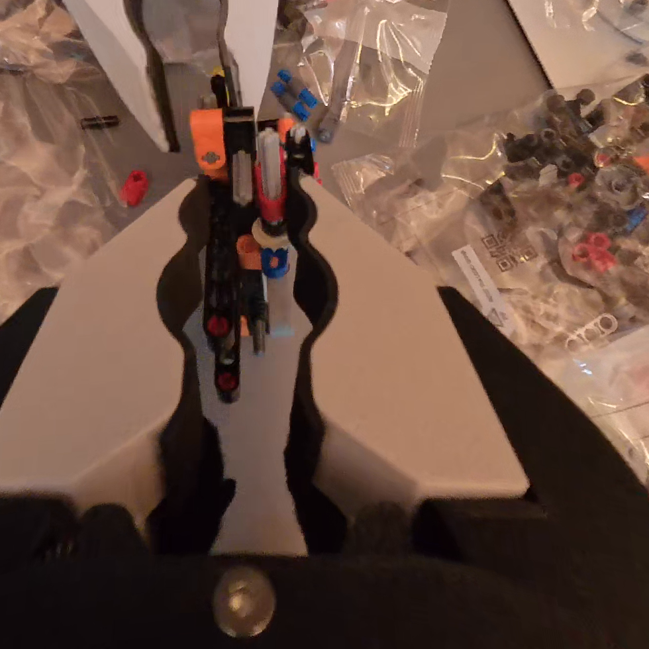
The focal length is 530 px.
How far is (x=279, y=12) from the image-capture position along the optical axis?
0.806 feet

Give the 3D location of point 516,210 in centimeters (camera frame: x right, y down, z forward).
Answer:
(8.2, -5.2, 24.0)

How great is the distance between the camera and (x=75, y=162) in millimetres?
210

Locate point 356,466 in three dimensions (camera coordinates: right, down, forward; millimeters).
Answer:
(3, 17, 73)

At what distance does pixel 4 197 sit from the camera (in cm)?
19.2

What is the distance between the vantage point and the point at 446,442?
75mm

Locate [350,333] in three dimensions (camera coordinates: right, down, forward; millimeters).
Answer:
(4, 1, 88)

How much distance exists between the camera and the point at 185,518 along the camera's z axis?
0.196 metres

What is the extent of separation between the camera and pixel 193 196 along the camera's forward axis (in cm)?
11.5

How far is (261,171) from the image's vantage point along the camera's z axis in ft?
0.414

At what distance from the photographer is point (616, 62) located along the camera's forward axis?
27.8cm

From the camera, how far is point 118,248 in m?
0.097
